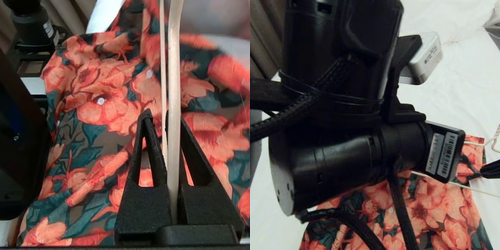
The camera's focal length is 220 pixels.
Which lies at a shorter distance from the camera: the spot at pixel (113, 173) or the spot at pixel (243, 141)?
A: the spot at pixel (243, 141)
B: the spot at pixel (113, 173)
A
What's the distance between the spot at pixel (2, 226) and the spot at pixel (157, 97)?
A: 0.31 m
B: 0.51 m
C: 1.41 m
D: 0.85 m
A
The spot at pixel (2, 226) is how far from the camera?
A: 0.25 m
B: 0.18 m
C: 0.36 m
C
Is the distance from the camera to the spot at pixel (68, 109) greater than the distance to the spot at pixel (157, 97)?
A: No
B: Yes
B
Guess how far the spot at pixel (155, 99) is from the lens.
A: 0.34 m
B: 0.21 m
A
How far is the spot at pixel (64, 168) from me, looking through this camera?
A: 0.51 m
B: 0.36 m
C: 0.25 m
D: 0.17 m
B
